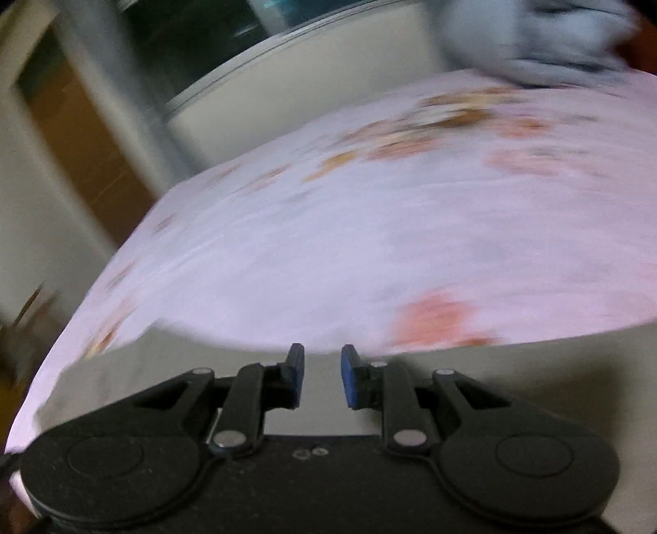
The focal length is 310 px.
Tell me how far into the scene point 258,461 sits, measured from the camera. (in centimetres)

5.0

Point 481,317: more than 10 cm from the lens or not? Return a boolean.

true

distance from point 368,394 to point 120,378? (in centimetres)

41.3

So how far away from us is point 303,201 in this picture? (in centimetres)

50.7

Going by depth from the camera, is point 393,321 the nearer one relative to point 120,378? Return a boolean.

true

From where the camera is, is point 368,394 the more distant one compared to point 393,201? Return a boolean.

false

For the log: distance between point 303,201 and point 393,201? (in centimetres)

17.7

